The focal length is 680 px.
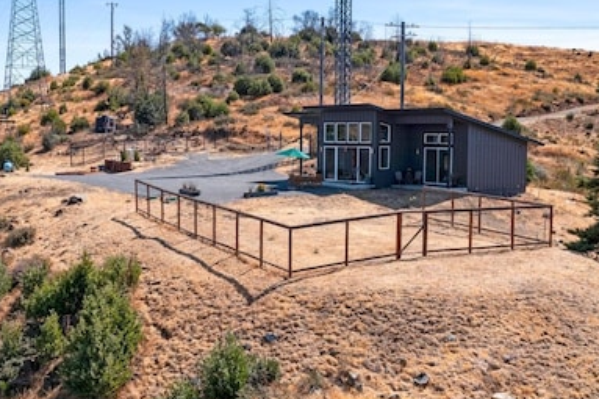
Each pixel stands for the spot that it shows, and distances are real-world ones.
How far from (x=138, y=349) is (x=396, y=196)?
17.7 m

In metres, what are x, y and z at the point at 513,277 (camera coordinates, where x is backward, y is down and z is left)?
(-16.23, 1.88, -5.16)

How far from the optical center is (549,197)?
34009 mm

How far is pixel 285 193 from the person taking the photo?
3155 centimetres

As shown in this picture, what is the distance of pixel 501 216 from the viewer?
28582 mm

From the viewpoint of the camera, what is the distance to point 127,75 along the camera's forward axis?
72.6 meters

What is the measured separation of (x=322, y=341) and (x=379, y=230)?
9.46 metres

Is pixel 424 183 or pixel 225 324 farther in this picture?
pixel 424 183

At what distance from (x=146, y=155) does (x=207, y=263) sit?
30.7m

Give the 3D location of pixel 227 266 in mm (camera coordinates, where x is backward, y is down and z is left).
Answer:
(-18246, 1807, 1928)

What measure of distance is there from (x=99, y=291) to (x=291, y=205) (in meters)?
13.0

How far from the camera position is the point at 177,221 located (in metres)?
23.4

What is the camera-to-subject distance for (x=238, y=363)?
519 inches

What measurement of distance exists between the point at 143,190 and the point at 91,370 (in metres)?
19.3

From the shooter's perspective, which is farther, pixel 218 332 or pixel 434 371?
pixel 218 332

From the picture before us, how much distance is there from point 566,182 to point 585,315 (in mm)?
29100

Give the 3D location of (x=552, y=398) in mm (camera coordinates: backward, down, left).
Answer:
(-12435, 3675, -4688)

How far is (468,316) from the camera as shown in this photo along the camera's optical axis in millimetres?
14419

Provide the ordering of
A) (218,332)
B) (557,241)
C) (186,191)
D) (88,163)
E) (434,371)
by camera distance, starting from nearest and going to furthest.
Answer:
(434,371)
(218,332)
(557,241)
(186,191)
(88,163)

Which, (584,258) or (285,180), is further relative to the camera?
(285,180)

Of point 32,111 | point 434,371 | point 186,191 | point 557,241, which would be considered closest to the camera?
point 434,371

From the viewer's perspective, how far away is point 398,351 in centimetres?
1359

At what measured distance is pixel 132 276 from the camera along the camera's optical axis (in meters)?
18.5
